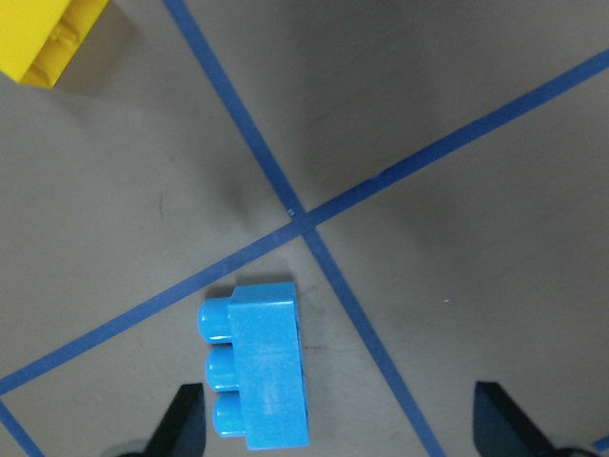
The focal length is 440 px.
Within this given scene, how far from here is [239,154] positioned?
0.256m

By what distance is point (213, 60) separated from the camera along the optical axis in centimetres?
24.5

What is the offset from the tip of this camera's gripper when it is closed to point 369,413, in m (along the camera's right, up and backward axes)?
(0.029, -0.065, -0.134)

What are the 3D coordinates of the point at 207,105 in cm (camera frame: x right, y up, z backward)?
(-5.6, 7.1, -25.0)

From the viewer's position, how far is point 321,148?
0.255 metres

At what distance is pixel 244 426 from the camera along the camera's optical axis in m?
0.264

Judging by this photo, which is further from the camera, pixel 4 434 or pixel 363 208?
pixel 4 434

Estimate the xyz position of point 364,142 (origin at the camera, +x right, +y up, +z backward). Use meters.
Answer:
(0.033, 0.051, -0.255)

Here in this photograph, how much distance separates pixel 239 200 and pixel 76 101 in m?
0.106

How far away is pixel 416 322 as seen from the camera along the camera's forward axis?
0.917ft

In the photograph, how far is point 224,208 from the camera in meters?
0.263

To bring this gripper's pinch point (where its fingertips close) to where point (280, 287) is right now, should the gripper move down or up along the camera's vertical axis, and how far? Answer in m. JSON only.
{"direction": "up", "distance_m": 0.023}

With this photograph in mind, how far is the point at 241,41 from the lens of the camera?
24.3 centimetres

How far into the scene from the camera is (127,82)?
247 mm

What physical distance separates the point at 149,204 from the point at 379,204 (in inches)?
5.36

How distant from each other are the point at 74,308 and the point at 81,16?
170 millimetres

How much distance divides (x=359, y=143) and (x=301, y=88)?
1.78 inches

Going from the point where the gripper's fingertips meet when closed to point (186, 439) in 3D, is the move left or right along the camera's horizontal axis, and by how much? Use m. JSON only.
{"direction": "left", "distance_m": 0.046}

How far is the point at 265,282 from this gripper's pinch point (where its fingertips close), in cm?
12.3

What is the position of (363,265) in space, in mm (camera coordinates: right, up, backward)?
(35, -21, -271)

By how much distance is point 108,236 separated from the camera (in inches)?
10.45

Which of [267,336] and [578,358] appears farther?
[578,358]

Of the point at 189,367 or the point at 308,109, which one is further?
the point at 189,367

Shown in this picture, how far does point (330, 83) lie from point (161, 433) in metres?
0.197
